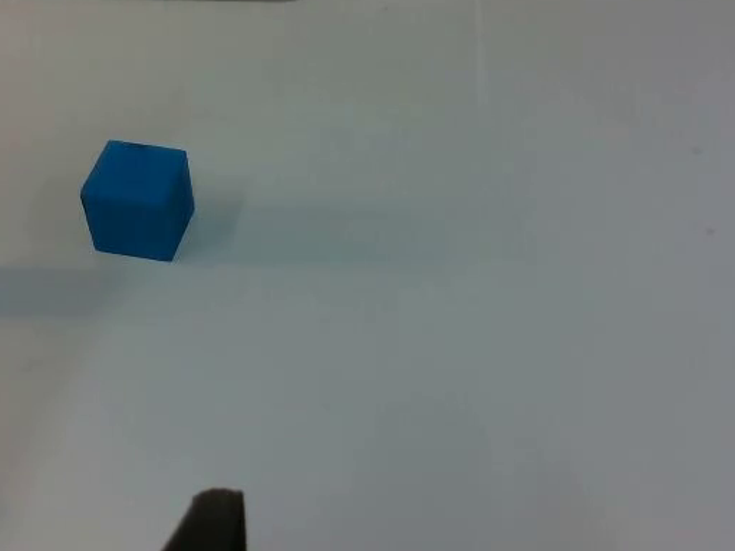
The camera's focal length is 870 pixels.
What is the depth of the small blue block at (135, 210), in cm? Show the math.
Real span ≈ 6.6 cm
Edge pixels: (129, 254), (145, 144)
Span in pixels = √((145 − 129)² + (254 − 144)²) = 111 px
Depth = focal length × real span ÷ span in pixels = 870 × 6.6 ÷ 111 = 51.7 cm
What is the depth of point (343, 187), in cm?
57.2
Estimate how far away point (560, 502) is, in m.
0.422
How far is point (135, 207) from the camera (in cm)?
49.9
